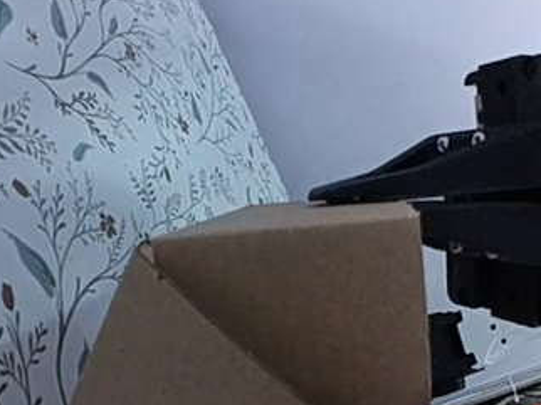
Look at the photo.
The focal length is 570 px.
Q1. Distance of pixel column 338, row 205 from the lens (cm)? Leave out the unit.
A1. 16.1

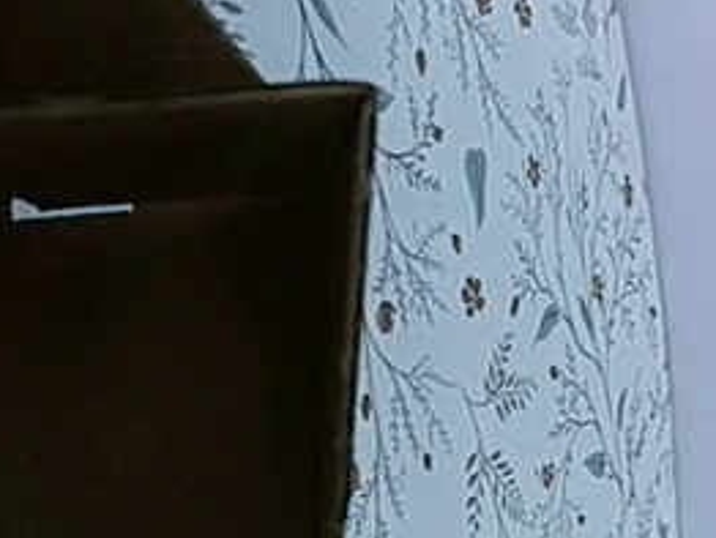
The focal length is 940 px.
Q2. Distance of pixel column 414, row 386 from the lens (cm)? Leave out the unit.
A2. 32.7

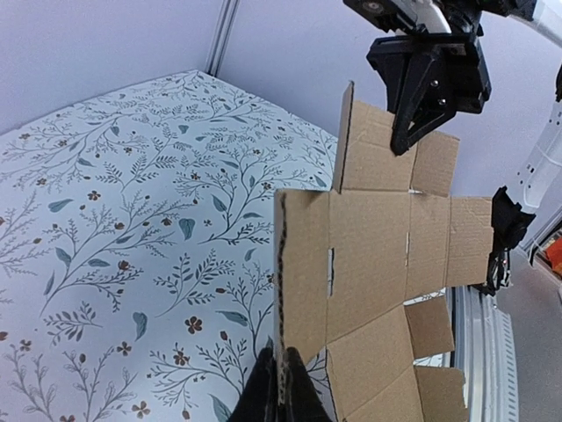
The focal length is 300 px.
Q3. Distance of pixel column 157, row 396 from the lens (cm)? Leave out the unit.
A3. 19.3

